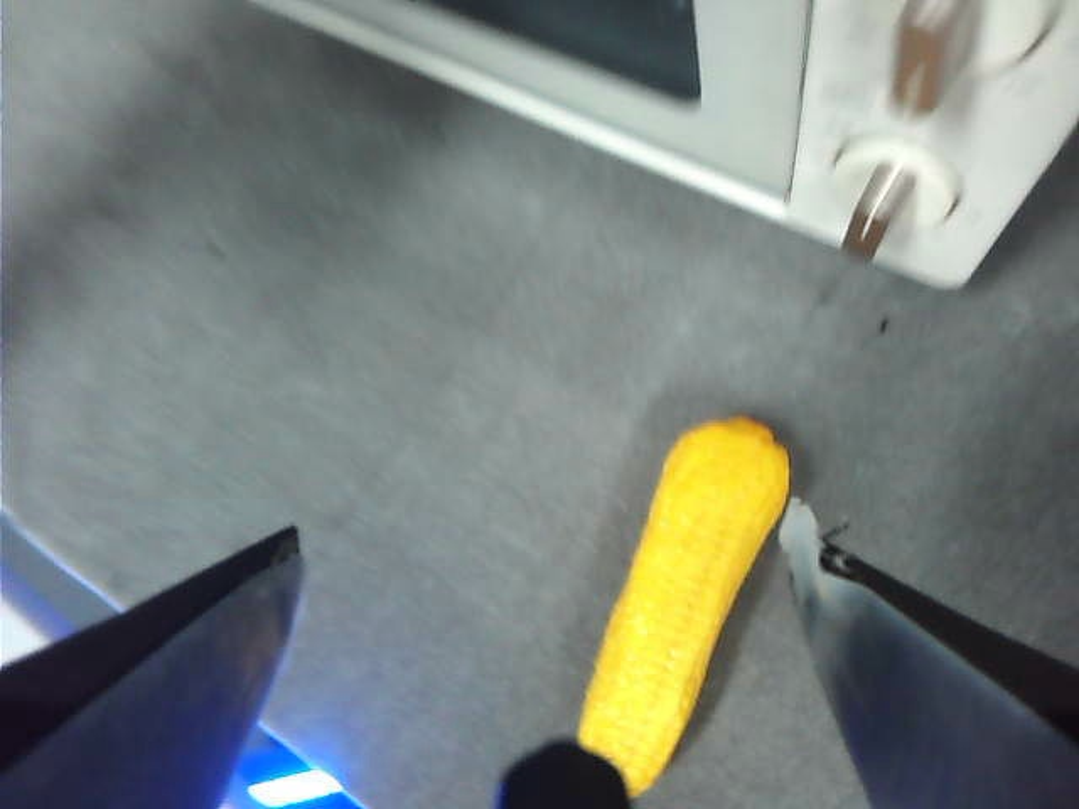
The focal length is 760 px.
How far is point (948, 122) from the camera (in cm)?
18.8
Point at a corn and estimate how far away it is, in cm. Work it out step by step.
Position in the image: (692, 590)
Edge pixels: (612, 765), (750, 420)
Size in the image = sqrt((750 - 612)**2 + (765 - 420)**2) = 372 px
Real size ~ 13.0 cm
Distance = focal length * real size / size in the image = 760 * 13.0 / 372 = 26.6 cm
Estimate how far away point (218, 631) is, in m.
0.099
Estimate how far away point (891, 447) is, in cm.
27.9
